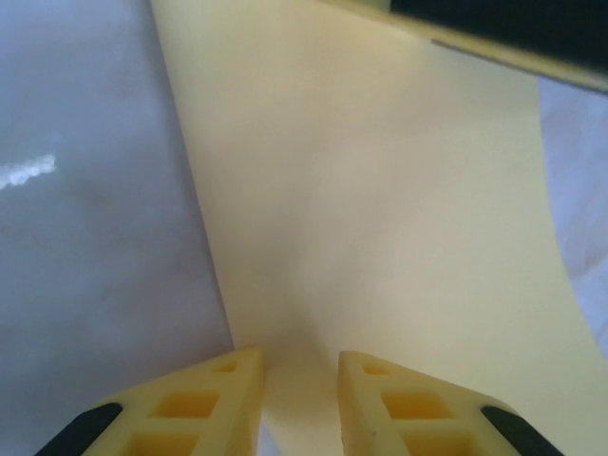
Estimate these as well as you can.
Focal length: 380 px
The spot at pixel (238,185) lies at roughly 8.1 centimetres from the camera.
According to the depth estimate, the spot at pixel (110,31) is 6.6 centimetres from the camera.
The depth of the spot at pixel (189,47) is 7.1 centimetres.
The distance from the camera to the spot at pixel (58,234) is 7.1 centimetres.
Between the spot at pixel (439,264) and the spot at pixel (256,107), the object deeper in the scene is the spot at pixel (439,264).
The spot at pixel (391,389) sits 7.0 centimetres from the camera.
